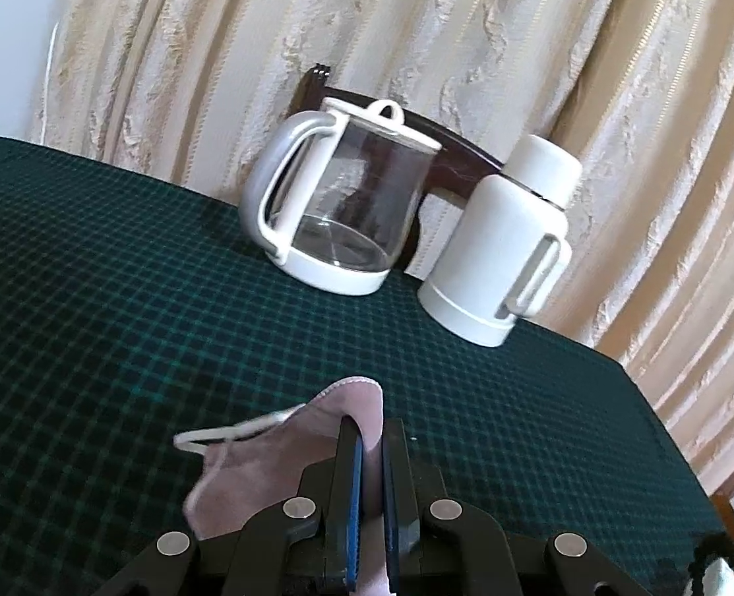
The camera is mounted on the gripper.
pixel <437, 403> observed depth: 32.9 centimetres
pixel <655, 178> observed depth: 61.1 centimetres
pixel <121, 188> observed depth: 41.4 centimetres
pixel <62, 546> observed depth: 11.5 centimetres
